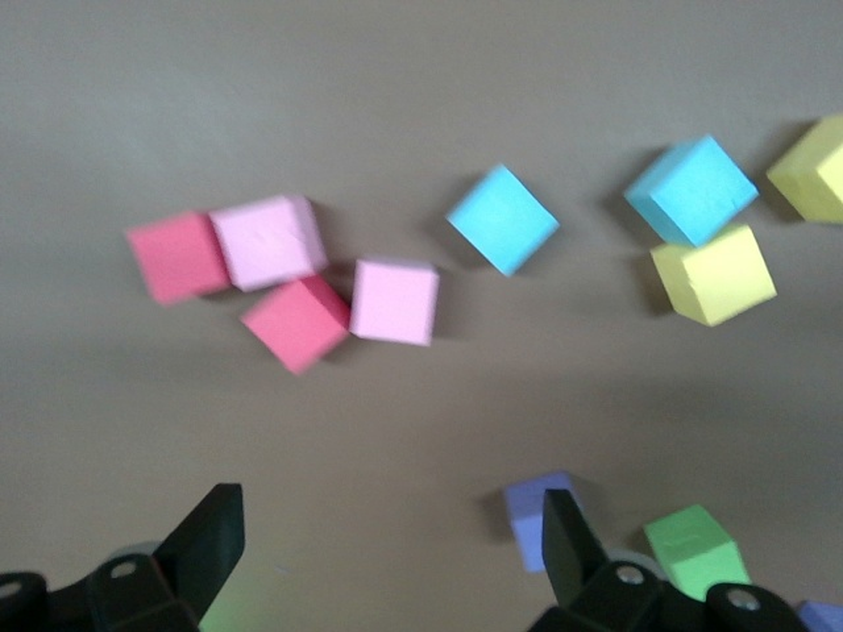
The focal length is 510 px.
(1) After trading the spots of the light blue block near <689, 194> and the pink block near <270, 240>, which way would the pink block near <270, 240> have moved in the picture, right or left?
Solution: right
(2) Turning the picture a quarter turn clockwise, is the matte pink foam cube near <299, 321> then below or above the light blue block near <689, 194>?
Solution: above
